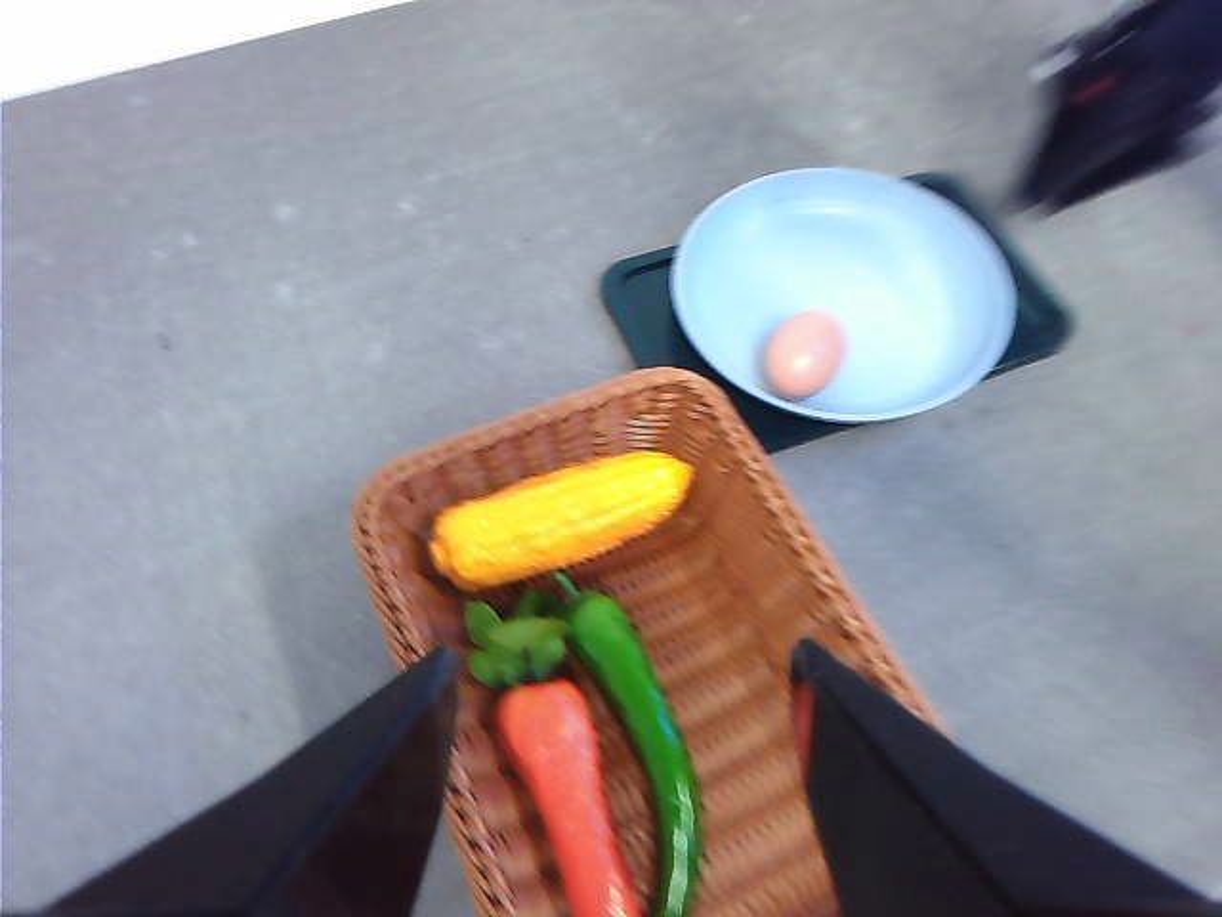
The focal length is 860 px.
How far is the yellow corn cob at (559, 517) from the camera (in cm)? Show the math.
True span ≈ 13.5 cm
Edge pixels: (433, 555), (689, 480)
Span in pixels = √((689 − 433)² + (555 − 480)²) = 267 px
Distance = focal length × true span ÷ span in pixels = 860 × 13.5 ÷ 267 = 43.5 cm
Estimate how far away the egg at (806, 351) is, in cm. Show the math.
True span ≈ 5.9 cm
Edge pixels: (770, 387), (837, 321)
Span in pixels = √((837 − 770)² + (387 − 321)²) = 94 px
Distance = focal length × true span ÷ span in pixels = 860 × 5.9 ÷ 94 = 54.0 cm
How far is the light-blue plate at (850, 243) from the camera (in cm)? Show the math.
True span ≈ 21.1 cm
Edge pixels: (673, 295), (1014, 295)
Span in pixels = 1014 − 673 = 341 px
Distance = focal length × true span ÷ span in pixels = 860 × 21.1 ÷ 341 = 53.2 cm
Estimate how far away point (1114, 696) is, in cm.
44.0
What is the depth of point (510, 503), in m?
0.421
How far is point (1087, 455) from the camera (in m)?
0.514
